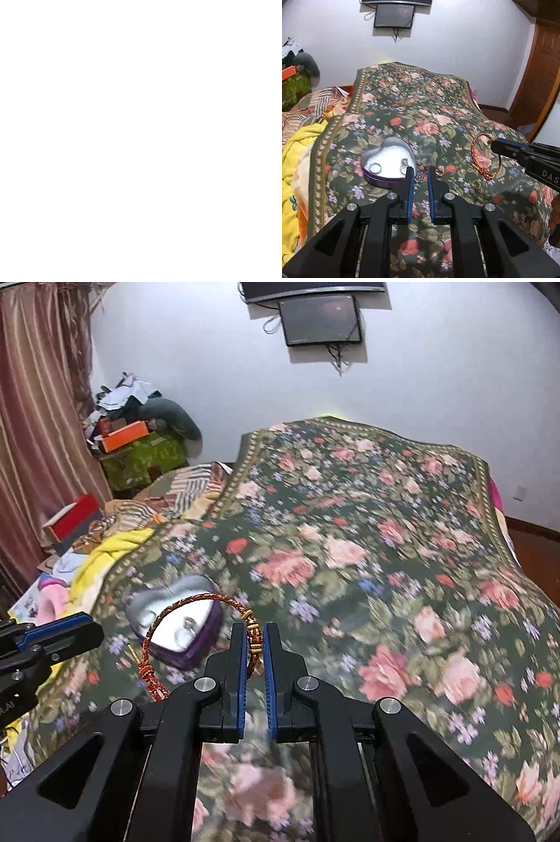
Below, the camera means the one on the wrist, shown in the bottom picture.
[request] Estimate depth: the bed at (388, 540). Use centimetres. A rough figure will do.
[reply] About 35 cm from the camera.
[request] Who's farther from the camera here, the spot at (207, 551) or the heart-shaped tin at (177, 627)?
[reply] The spot at (207, 551) sits farther back.
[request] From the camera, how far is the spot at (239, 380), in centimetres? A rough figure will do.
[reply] It's roughly 126 cm from the lens.
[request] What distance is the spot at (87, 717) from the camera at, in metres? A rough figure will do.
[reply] Close to 0.17 m.
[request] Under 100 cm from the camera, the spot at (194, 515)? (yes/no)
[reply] Yes
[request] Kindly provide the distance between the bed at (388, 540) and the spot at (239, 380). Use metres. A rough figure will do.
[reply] roughly 1.42 m
